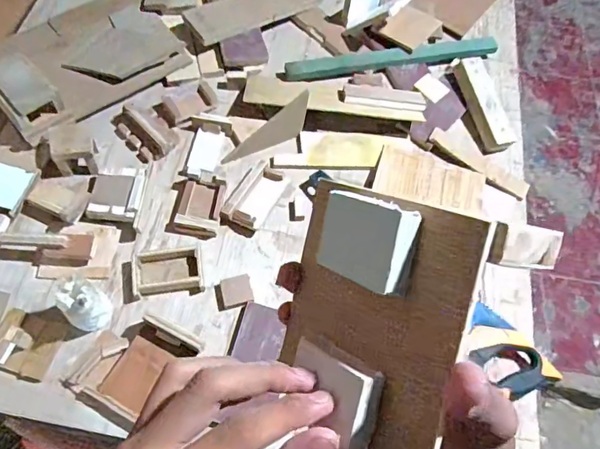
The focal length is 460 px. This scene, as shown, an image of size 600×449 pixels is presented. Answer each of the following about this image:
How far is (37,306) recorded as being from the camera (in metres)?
0.745

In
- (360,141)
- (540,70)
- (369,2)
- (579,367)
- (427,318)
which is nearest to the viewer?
(427,318)

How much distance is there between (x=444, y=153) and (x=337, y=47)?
35.9cm

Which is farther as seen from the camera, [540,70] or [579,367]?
[540,70]

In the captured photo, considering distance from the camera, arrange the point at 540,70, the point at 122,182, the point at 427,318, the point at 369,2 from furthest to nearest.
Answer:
1. the point at 540,70
2. the point at 369,2
3. the point at 122,182
4. the point at 427,318

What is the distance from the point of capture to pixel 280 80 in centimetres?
103.4

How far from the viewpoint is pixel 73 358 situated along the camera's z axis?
730 mm

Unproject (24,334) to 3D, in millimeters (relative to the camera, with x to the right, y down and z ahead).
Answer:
(-425, 170, 697)

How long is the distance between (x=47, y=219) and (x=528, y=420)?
886mm

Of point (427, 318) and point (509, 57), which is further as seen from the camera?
point (509, 57)

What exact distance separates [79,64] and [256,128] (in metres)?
0.383

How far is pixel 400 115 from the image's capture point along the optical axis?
981mm

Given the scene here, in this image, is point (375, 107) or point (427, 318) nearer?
point (427, 318)

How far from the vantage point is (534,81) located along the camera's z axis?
6.605 feet

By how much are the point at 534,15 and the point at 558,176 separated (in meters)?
0.906

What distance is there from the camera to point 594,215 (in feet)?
5.487

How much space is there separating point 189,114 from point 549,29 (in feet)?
6.306

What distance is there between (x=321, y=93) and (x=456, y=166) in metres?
0.315

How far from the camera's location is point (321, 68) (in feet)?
3.306

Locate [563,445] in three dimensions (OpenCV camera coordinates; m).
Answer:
(0.797, 0.671, 1.450)

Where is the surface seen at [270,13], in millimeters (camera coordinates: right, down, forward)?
(-70, -488, 1069)

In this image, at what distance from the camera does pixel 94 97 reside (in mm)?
899

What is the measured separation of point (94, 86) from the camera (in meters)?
0.904
